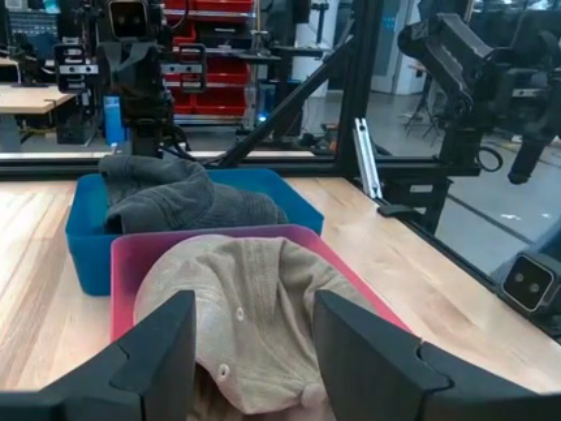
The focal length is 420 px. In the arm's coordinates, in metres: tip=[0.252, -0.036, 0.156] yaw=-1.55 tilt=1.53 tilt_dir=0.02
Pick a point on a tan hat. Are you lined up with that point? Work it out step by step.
Tan hat: at (254, 301)
Going straight down, the gripper lands: below the image
Gap right in the image: about 0.015 m
Gap up in the image: about 0.141 m
Image right, in the arm's axes = (cos(yaw), sin(yaw)) = (cos(-1.55), sin(-1.55)) = (0.021, -1.000)
Image up, in the arm's axes = (-sin(yaw), cos(yaw)) = (1.000, 0.021)
Move = gap right * image right + gap up * image up = 0.015 * (0.021, -1.000) + 0.141 * (1.000, 0.021) = (0.141, -0.012) m
New position = tip + move = (0.252, -0.036) + (0.141, -0.012) = (0.393, -0.048) m
Length of the move = sqrt(0.141^2 + (-0.012)^2) = 0.142 m
Lined up (within 0.02 m)? 0.142 >= 0.02, so no
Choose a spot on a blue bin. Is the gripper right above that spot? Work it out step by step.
Blue bin: at (89, 240)
Going straight down, the gripper lands: below the image
Gap right in the image: about -0.126 m
Gap up in the image: about 0.261 m
Image right, in the arm's axes = (cos(yaw), sin(yaw)) = (cos(-1.55), sin(-1.55)) = (0.021, -1.000)
Image up, in the arm's axes = (-sin(yaw), cos(yaw)) = (1.000, 0.021)
Move = gap right * image right + gap up * image up = -0.126 * (0.021, -1.000) + 0.261 * (1.000, 0.021) = (0.258, 0.131) m
New position = tip + move = (0.252, -0.036) + (0.258, 0.131) = (0.510, 0.095) m
Length of the move = sqrt(0.258^2 + 0.131^2) = 0.289 m
Lined up (within 0.02 m)? 0.289 >= 0.02, so no
